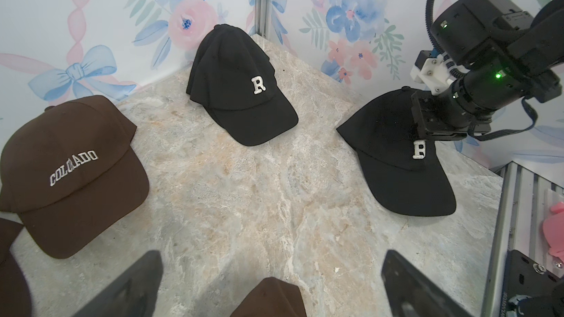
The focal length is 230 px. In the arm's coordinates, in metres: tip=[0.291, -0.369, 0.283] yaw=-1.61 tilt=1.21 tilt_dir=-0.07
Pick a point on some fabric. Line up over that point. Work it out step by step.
Fabric: pixel (272, 308)
Spot straight below the gripper: (258, 312)
Error right in the image ≈ 0.014 m
Error up in the image ≈ 0.004 m
Image right, in the arm's axes = (cos(yaw), sin(yaw)) = (cos(-1.61), sin(-1.61)) = (-0.039, -0.999)
Image up, in the arm's axes = (-sin(yaw), cos(yaw)) = (0.999, -0.039)
Move = error right × image right + error up × image up = 0.014 × (-0.039, -0.999) + 0.004 × (0.999, -0.039) = (0.003, -0.014) m
New position = tip + move = (0.291, -0.369) + (0.003, -0.014) = (0.294, -0.383) m
Distance to move = √(0.003² + (-0.014)²) = 0.014 m
Lined up before moving (within 0.02 m)? 0.014 < 0.02, so yes
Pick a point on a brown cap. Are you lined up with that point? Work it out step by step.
Brown cap: pixel (75, 182)
Spot straight below the gripper: (258, 312)
Error right in the image ≈ -0.273 m
Error up in the image ≈ 0.144 m
Image right, in the arm's axes = (cos(yaw), sin(yaw)) = (cos(-1.61), sin(-1.61)) = (-0.039, -0.999)
Image up, in the arm's axes = (-sin(yaw), cos(yaw)) = (0.999, -0.039)
Move = error right × image right + error up × image up = -0.273 × (-0.039, -0.999) + 0.144 × (0.999, -0.039) = (0.155, 0.267) m
New position = tip + move = (0.291, -0.369) + (0.155, 0.267) = (0.446, -0.102) m
Distance to move = √(0.155² + 0.267²) = 0.309 m
Lined up (within 0.02 m)? 0.309 ≥ 0.02, so no
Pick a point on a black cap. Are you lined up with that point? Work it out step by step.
Black cap: pixel (233, 85)
Spot straight below the gripper: (258, 312)
Error right in the image ≈ -0.067 m
Error up in the image ≈ 0.356 m
Image right, in the arm's axes = (cos(yaw), sin(yaw)) = (cos(-1.61), sin(-1.61)) = (-0.039, -0.999)
Image up, in the arm's axes = (-sin(yaw), cos(yaw)) = (0.999, -0.039)
Move = error right × image right + error up × image up = -0.067 × (-0.039, -0.999) + 0.356 × (0.999, -0.039) = (0.358, 0.053) m
New position = tip + move = (0.291, -0.369) + (0.358, 0.053) = (0.649, -0.316) m
Distance to move = √(0.358² + 0.053²) = 0.362 m
Lined up (within 0.02 m)? 0.362 ≥ 0.02, so no
